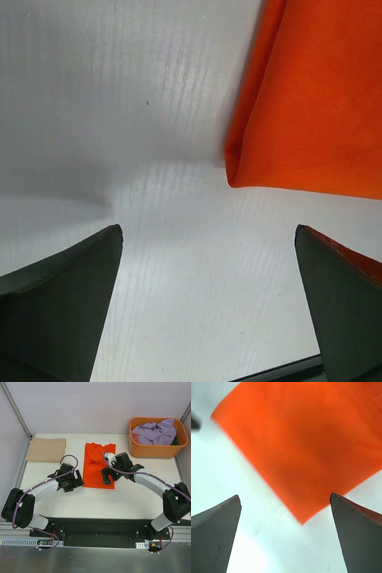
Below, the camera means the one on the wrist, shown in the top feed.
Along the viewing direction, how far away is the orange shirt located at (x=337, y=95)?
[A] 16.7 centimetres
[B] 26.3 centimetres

A

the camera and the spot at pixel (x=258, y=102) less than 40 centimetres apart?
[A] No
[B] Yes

B

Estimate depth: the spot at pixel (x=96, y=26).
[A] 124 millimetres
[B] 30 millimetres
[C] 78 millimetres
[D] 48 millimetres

A

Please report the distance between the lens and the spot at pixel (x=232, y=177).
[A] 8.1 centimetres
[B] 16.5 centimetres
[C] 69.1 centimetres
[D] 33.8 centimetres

B

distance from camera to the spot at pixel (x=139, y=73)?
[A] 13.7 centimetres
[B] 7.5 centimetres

A

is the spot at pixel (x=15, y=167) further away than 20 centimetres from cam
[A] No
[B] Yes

A

